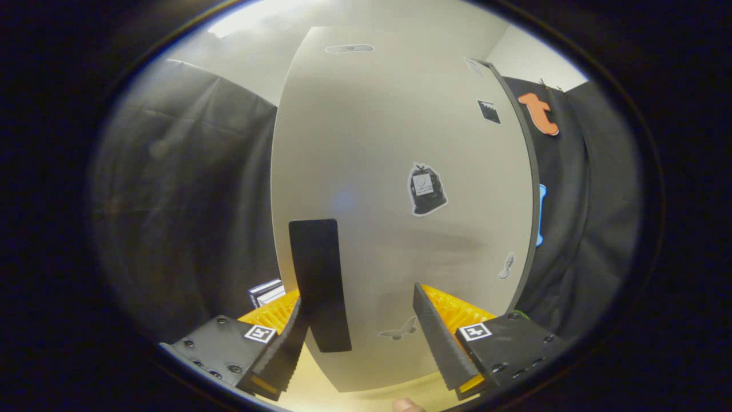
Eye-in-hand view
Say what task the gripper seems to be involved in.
Possibly reaching toward the pale panel

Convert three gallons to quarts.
12 quarts

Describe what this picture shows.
A fisheye view shows a two-jawed black and yellow gripper facing a large pale panel with several stickers and a black rectangle on it, with dark cloth hanging on both sides.

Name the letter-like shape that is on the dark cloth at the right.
An orange letter t

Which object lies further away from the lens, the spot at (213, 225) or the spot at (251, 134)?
spot at (251, 134)

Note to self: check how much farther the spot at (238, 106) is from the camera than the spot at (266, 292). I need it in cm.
7.8

